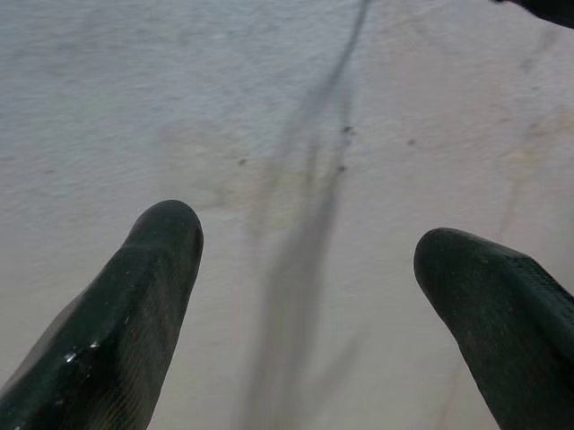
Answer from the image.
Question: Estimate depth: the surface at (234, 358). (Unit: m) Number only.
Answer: 0.296

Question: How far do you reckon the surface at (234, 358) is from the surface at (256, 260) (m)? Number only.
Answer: 0.101

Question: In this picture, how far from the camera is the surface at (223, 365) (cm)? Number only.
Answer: 29.5

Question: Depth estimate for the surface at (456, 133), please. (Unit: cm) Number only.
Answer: 24.7

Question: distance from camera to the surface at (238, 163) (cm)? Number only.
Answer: 20.5

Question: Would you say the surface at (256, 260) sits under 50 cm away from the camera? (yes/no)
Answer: Yes.

